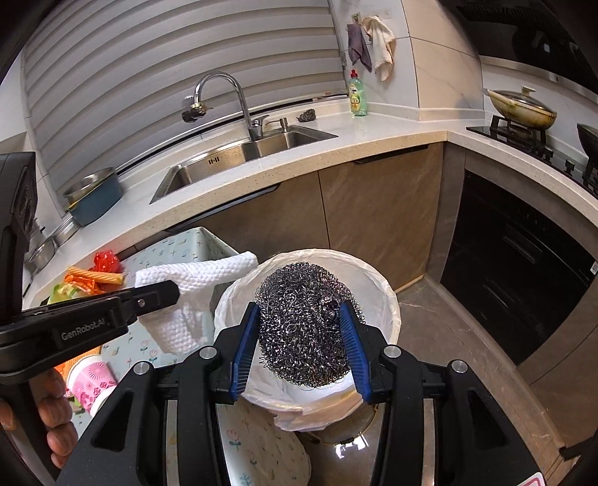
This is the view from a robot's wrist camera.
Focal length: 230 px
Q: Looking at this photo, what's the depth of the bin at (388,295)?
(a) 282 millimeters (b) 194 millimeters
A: a
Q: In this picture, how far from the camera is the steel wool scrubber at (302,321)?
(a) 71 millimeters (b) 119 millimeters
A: b
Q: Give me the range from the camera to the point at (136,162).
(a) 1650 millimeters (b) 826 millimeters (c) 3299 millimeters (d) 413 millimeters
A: b
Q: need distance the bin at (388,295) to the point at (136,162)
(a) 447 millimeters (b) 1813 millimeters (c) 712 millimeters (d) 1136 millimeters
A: d
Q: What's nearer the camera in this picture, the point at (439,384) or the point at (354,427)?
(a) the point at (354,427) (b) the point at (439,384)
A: b
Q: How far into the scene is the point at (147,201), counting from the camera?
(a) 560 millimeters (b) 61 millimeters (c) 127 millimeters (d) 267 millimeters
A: a
